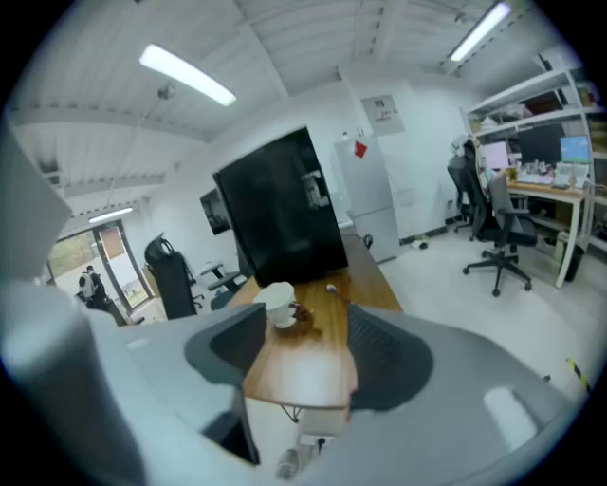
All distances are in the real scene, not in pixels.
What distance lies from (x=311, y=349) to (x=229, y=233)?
8.961 feet

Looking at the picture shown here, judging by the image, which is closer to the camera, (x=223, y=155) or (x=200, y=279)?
(x=223, y=155)

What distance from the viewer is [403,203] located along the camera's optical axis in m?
1.70

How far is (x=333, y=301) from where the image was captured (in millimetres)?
368

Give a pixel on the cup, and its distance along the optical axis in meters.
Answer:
[277,305], 0.300 meters

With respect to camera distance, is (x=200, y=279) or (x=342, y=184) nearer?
(x=342, y=184)

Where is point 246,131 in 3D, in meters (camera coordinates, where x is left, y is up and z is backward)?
(0.979, 1.770, -1.952)

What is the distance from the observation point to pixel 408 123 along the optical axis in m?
1.37

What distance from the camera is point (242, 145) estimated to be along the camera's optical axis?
2.03 metres

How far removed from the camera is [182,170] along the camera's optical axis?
2397mm

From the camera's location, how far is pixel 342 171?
55.63 inches

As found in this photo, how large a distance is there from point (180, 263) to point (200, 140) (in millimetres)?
2631

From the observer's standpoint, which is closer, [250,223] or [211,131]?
[250,223]

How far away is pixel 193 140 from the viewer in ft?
6.07

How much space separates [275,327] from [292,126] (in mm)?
2414

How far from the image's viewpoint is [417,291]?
41.76 inches

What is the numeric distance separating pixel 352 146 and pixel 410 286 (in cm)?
153.3

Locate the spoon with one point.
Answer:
[334, 291]

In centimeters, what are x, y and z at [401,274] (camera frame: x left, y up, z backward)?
(-104.9, -40.1, -135.2)
